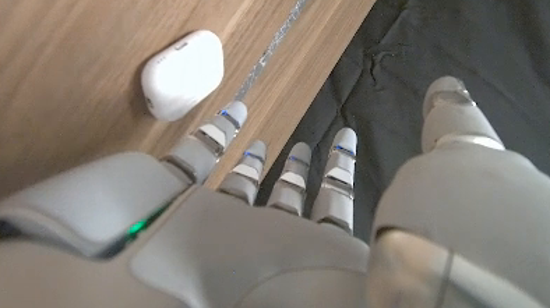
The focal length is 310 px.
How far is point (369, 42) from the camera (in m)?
0.631
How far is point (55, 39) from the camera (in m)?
0.140
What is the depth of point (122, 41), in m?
0.169
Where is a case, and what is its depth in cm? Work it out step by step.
Pixel: (180, 73)
Edge pixels: (145, 101), (222, 50)
Size in pixels = √((222 − 145)² + (101 − 50)²) = 92 px
True size ≈ 6.0 cm
Distance = focal length × true size / size in pixels = 310 × 6.0 / 92 = 20.2 cm
